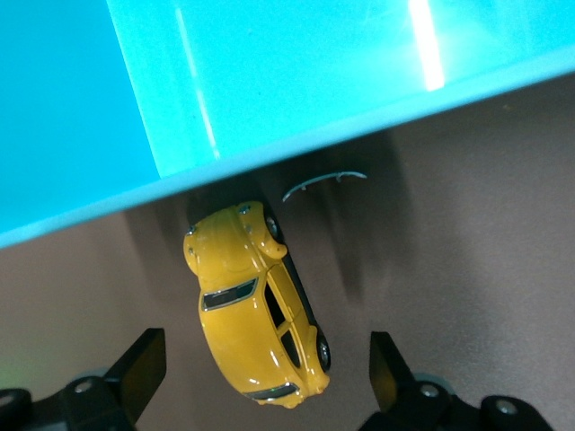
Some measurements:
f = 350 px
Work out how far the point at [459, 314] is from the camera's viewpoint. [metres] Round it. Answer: Somewhere near 0.16 metres.
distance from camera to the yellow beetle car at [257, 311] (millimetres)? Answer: Close to 153 millimetres.
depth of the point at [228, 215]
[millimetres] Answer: Somewhere near 169 millimetres.
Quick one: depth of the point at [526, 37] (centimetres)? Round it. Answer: Its depth is about 14 centimetres.
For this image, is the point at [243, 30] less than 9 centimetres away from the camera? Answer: no
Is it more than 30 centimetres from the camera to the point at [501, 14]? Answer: no
